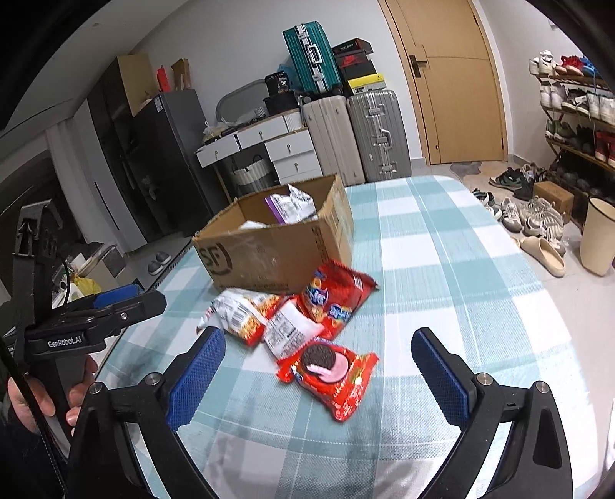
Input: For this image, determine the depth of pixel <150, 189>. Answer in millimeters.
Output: Approximately 2195 millimeters.
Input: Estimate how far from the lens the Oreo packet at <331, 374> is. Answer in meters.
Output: Maybe 0.181 meters.
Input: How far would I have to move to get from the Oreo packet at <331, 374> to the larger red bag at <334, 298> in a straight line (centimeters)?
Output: Best guess: 8.1 centimeters.
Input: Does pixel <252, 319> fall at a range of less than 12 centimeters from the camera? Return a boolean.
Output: false
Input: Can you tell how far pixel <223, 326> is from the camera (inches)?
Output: 10.4 inches, roughly.
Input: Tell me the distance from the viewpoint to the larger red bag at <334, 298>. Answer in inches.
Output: Approximately 9.4 inches.
